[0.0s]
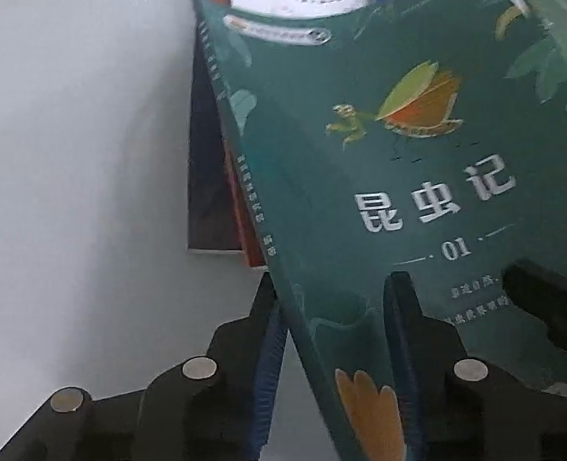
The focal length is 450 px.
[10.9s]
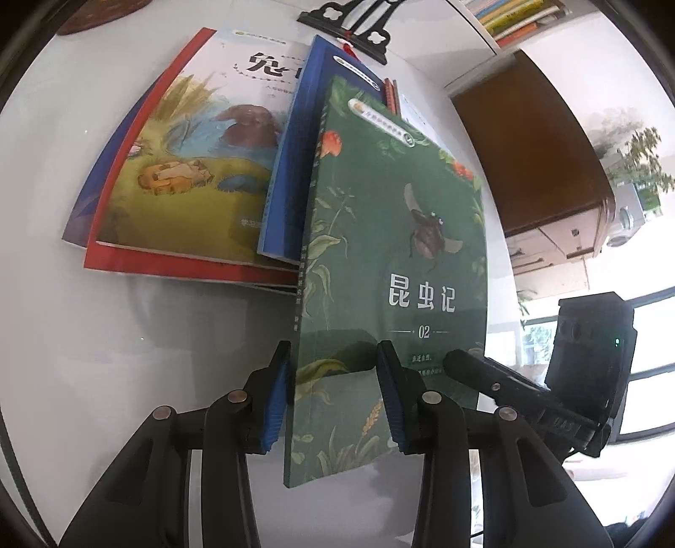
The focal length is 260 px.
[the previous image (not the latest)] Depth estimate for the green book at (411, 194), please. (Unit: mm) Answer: Approximately 158 mm.
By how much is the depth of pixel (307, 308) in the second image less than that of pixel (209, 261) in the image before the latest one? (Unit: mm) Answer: 89 mm.
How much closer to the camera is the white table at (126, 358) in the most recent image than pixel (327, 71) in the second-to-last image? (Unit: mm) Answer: 95 mm.
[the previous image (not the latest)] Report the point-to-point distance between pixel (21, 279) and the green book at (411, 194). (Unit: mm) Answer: Approximately 174 mm.
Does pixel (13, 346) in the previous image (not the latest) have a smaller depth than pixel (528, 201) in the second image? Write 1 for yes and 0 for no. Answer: 1
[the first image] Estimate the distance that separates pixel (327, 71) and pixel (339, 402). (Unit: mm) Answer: Approximately 137 mm.
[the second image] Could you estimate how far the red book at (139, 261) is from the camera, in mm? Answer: Approximately 87 mm.
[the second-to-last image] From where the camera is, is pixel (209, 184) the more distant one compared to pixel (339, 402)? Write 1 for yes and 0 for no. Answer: 1
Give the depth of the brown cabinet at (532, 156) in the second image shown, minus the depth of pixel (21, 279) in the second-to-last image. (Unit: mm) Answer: 158 mm.
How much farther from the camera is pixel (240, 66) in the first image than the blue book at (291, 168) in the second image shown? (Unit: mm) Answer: 44 mm.
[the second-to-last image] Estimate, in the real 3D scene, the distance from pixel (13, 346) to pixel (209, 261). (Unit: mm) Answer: Approximately 101 mm.
